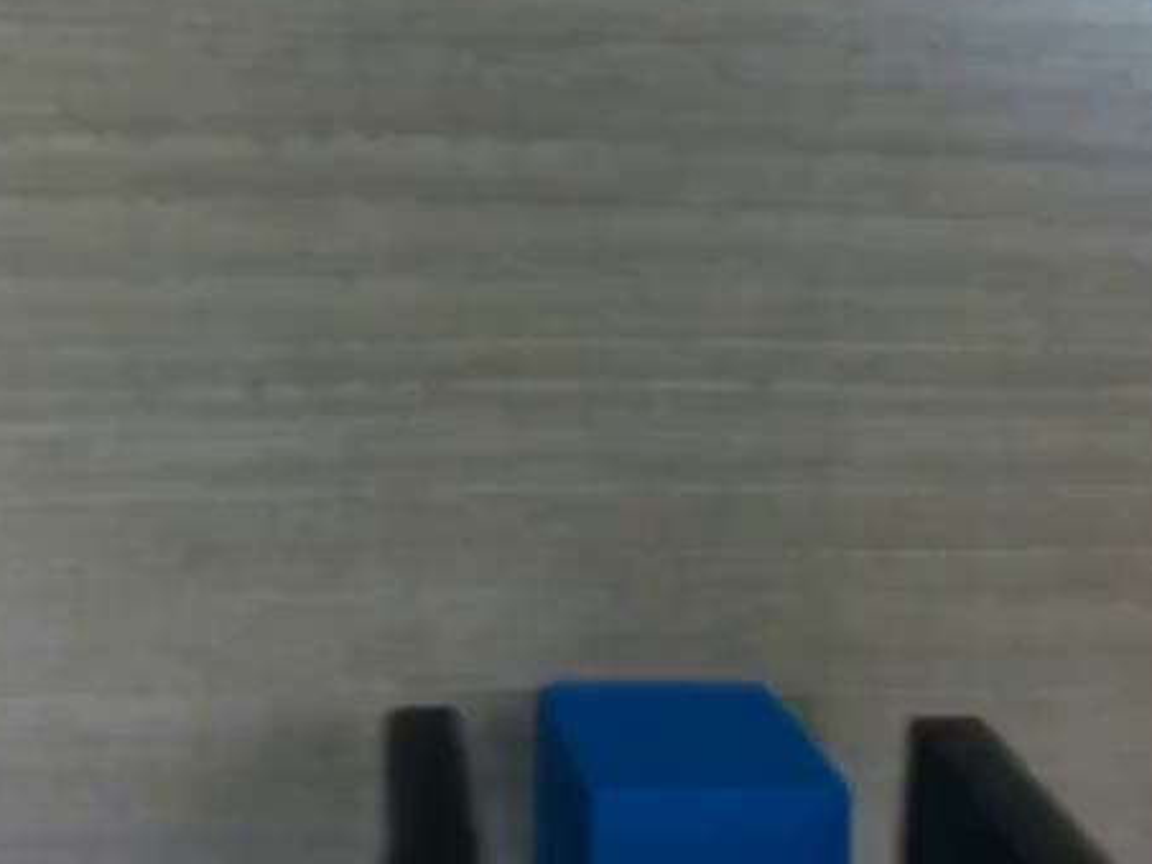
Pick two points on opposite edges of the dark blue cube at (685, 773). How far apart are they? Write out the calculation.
Actual span ≈ 3.0 cm
Edges: (539, 773), (837, 773)
Span in the image = 837 − 539 = 298 px
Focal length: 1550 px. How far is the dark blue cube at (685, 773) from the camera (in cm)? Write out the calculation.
Distance = focal length × actual span / span in the image = 1550 × 3.0 / 298 = 15.6 cm
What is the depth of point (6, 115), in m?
0.158
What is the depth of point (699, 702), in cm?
16.6
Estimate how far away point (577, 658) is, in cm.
17.0
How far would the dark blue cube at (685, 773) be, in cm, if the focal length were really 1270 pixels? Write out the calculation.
Distance = focal length × actual span / span in the image = 1270 × 3.0 / 298 = 12.8 cm
